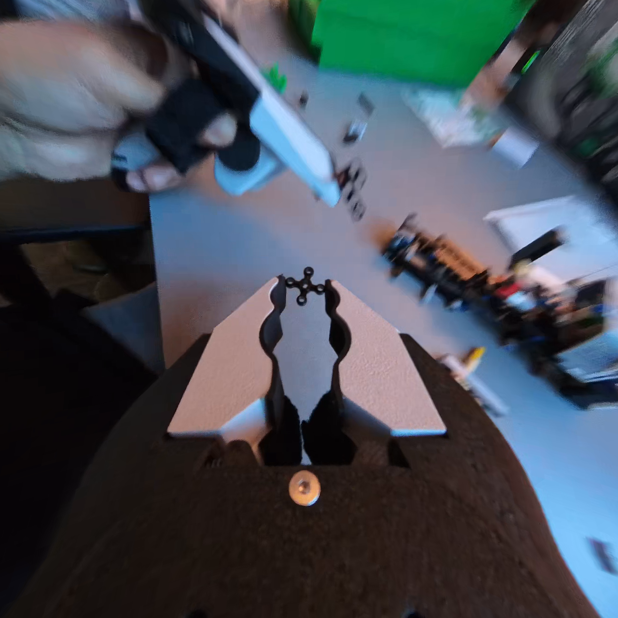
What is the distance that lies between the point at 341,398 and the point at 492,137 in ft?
1.602

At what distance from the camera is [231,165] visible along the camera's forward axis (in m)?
0.155

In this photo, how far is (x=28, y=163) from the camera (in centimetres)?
15.5

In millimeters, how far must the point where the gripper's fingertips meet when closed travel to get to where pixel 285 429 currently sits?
89

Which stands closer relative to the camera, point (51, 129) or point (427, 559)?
point (427, 559)

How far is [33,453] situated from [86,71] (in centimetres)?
21.3

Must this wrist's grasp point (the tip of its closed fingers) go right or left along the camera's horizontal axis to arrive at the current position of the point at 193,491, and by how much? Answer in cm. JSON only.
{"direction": "left", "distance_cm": 2.1}

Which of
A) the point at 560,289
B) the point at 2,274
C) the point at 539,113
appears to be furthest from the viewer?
the point at 539,113

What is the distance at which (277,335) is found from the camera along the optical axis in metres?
0.108

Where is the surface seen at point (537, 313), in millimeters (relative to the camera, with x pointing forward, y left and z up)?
(201, -178, -4)

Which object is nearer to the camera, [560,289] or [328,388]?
[328,388]

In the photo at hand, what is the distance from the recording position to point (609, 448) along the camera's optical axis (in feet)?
0.666

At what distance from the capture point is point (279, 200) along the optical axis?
237mm

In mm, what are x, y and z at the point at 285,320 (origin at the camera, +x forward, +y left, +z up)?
(189, 17, -8)

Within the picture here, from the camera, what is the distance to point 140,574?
40 mm

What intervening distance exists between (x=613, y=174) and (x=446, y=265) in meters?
0.369

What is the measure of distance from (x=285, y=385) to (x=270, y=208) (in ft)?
0.505

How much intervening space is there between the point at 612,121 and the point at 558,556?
1.811ft

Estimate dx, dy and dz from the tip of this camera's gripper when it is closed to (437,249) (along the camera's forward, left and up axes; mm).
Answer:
(63, -108, 34)

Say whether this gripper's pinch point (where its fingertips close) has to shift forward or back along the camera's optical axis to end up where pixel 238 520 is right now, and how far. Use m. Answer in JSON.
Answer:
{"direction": "back", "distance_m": 0.107}

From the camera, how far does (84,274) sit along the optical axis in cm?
89.3

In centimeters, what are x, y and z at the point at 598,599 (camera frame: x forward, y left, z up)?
(15.6, -17.5, -17.5)

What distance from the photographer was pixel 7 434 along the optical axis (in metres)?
0.154

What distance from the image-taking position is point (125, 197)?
0.838ft

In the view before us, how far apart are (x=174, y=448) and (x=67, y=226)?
0.273m

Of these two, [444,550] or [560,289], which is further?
[560,289]

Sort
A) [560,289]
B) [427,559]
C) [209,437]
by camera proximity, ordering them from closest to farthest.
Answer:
[427,559]
[209,437]
[560,289]
